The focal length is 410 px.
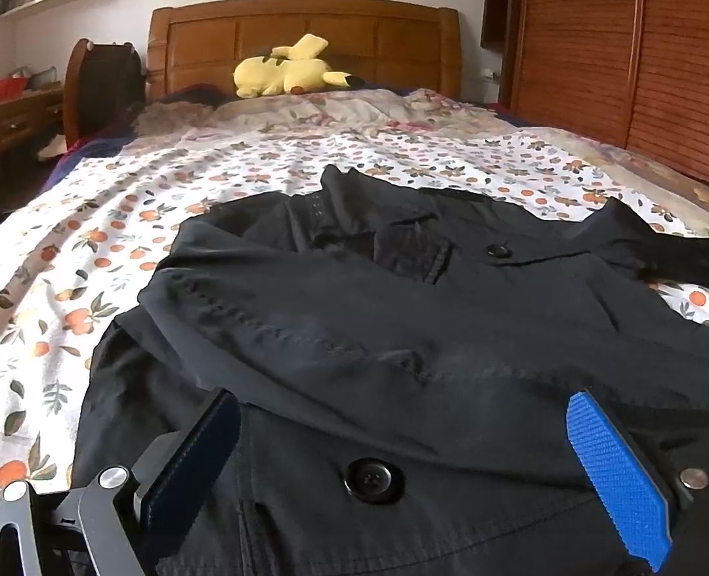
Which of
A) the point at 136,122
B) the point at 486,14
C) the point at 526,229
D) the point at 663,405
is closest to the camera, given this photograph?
the point at 663,405

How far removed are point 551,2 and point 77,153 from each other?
169.5cm

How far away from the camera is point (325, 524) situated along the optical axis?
15.4 centimetres

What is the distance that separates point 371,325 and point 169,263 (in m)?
0.180

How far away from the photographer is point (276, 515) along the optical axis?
0.513 feet

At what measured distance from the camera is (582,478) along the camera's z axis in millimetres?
153

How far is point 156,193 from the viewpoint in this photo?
1.857 feet

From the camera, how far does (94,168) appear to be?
825mm

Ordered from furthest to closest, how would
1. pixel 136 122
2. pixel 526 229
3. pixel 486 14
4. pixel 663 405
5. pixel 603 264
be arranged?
pixel 486 14
pixel 136 122
pixel 526 229
pixel 603 264
pixel 663 405

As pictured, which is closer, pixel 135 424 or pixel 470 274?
pixel 135 424

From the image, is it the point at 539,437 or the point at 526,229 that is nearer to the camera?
the point at 539,437

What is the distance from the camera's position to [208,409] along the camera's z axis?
9.8 centimetres

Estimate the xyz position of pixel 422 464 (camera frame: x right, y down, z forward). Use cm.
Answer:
(3.1, 8.5, 18.0)

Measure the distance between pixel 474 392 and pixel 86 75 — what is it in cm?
128.8

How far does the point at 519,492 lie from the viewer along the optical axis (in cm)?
15.6

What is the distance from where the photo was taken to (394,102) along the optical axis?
142.3cm

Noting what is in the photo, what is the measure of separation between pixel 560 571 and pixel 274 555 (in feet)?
0.384

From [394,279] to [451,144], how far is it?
0.717 metres

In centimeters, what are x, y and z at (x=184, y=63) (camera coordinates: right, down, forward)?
(-79.3, -98.0, 149.4)

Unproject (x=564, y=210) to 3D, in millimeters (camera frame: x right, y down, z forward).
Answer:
(316, -117, 547)

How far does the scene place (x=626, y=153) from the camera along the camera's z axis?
74.6 centimetres

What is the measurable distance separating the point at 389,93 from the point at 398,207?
1205mm

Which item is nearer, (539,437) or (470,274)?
(539,437)
